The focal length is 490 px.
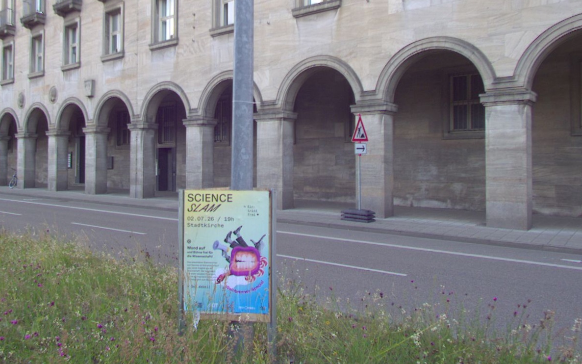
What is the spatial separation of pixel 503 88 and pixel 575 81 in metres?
3.62

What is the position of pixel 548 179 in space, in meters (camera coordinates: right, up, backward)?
(7.54, 0.13, -15.93)

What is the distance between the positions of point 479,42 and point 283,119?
250 inches

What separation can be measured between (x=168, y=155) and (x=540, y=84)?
56.5 ft

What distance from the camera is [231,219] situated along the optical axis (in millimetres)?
15790

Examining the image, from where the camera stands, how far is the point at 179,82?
1954 centimetres

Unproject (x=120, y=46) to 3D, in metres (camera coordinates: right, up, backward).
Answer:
(-7.90, 6.12, -21.57)

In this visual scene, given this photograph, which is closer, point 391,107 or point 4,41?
point 391,107

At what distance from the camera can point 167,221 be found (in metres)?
14.3

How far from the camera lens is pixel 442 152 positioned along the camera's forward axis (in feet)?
57.5

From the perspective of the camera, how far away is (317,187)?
795 inches

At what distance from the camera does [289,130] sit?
17.2 m

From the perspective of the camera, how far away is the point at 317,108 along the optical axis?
65.8 ft

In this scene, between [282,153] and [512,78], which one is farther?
[282,153]

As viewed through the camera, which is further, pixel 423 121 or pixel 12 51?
pixel 12 51

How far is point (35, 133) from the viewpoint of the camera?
2745 cm

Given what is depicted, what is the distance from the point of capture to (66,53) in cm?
2436

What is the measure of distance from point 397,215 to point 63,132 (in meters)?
18.5

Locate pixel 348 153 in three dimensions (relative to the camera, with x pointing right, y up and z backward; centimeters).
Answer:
(215, 109, -1938)

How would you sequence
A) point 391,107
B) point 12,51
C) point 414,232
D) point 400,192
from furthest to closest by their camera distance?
1. point 12,51
2. point 400,192
3. point 391,107
4. point 414,232

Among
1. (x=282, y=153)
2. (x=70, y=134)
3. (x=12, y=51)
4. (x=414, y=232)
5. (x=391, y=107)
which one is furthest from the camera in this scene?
(x=12, y=51)

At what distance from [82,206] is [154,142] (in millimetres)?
4354

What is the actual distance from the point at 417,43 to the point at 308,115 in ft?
22.4
